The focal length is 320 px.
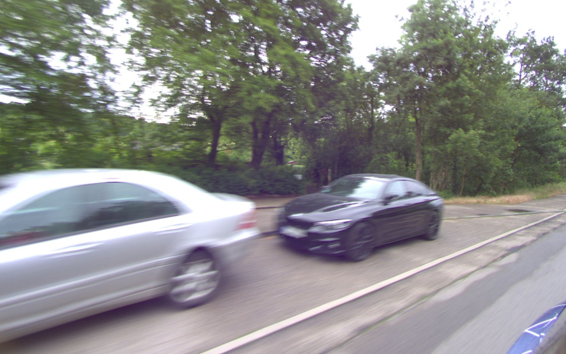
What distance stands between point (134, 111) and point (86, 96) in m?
3.23

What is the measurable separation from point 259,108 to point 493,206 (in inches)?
420

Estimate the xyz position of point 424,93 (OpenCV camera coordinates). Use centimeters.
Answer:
(698, -397, 1602)

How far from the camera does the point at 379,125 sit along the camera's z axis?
25.9 metres

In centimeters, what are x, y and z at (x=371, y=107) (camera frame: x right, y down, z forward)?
(583, -443, 2141)

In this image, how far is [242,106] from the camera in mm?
13127

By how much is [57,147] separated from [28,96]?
10.5 ft

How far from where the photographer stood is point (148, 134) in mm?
18360

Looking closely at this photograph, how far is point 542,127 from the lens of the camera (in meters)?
20.3

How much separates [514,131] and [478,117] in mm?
3554

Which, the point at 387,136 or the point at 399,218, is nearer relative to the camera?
the point at 399,218

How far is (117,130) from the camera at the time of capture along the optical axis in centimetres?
1493

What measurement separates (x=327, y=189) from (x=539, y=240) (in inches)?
201

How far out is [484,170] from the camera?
18.9 m

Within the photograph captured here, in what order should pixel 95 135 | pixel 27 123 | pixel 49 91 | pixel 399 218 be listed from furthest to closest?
pixel 95 135, pixel 27 123, pixel 49 91, pixel 399 218

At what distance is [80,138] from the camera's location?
42.5 ft

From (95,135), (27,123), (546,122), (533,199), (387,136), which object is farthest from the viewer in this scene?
(387,136)

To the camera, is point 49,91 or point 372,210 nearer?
point 372,210

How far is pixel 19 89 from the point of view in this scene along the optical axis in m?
11.6

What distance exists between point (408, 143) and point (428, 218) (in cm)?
2002

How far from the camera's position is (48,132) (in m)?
14.0

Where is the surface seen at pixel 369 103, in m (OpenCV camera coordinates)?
(5.67, -4.63, 21.24)

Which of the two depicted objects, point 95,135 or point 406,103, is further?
point 406,103
